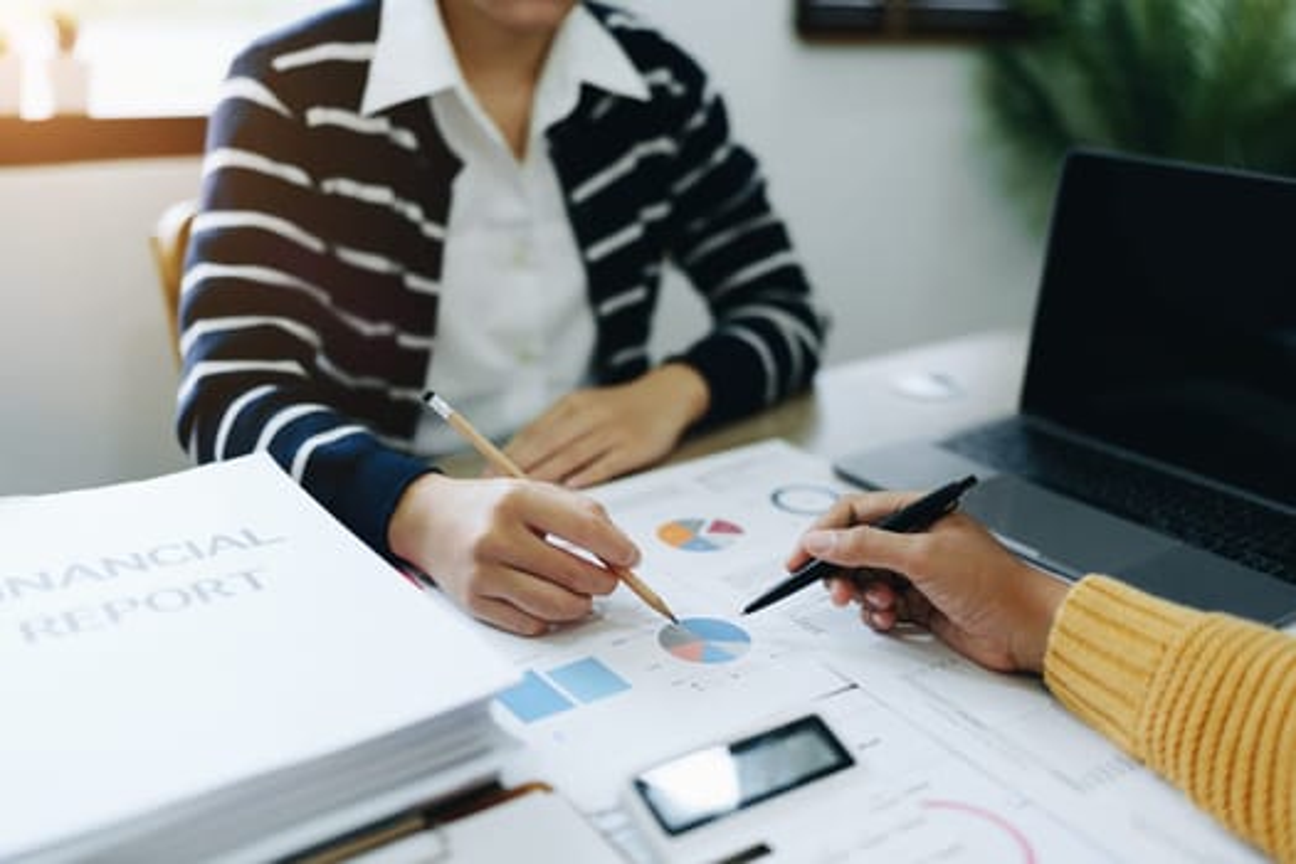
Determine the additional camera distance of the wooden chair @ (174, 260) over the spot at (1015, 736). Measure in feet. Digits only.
1.2
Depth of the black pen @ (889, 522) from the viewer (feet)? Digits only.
3.1
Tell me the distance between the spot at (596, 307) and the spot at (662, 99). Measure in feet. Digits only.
0.6
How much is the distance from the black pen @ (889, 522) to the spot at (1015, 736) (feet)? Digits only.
0.5
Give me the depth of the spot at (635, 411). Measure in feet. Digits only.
3.9
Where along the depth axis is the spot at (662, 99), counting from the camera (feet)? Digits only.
4.6
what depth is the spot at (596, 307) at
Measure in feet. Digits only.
4.5
